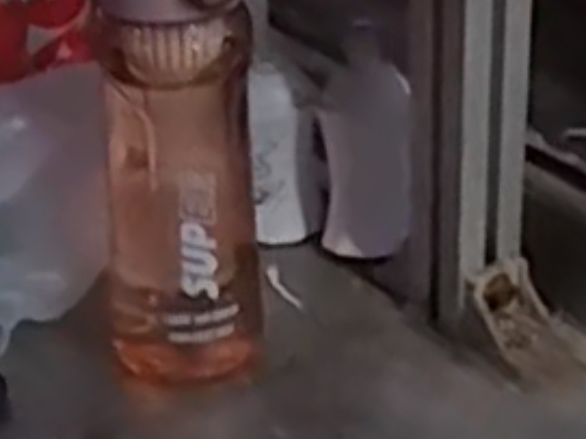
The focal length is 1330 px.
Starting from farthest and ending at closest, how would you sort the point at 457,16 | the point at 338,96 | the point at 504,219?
the point at 338,96
the point at 504,219
the point at 457,16

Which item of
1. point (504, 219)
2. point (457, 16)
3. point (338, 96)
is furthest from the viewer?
point (338, 96)

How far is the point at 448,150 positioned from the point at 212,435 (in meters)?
0.18

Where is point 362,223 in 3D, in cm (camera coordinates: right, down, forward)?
(3.9, 0.2, 77.0)

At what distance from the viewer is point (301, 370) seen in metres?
0.68

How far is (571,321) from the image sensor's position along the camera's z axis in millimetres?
789

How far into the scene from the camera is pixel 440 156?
671 mm

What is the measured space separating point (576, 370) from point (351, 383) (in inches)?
4.51

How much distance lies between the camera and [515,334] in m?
0.70

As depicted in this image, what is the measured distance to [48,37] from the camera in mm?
837

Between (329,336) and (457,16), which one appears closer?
(457,16)

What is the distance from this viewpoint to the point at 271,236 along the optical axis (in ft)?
2.64

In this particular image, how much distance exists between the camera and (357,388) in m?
0.67

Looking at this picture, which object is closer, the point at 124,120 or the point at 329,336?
the point at 124,120

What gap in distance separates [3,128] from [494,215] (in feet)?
0.84

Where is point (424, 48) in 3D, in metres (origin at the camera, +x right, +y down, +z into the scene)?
(0.063, -0.083, 0.648)

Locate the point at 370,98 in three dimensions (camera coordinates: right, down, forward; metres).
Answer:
(0.044, -0.069, 0.762)

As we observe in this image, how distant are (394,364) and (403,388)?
2.3 cm

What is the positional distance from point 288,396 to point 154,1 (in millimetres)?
203

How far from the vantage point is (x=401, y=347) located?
0.71 metres

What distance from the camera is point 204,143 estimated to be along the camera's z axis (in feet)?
2.17

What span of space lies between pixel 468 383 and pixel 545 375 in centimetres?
3.9
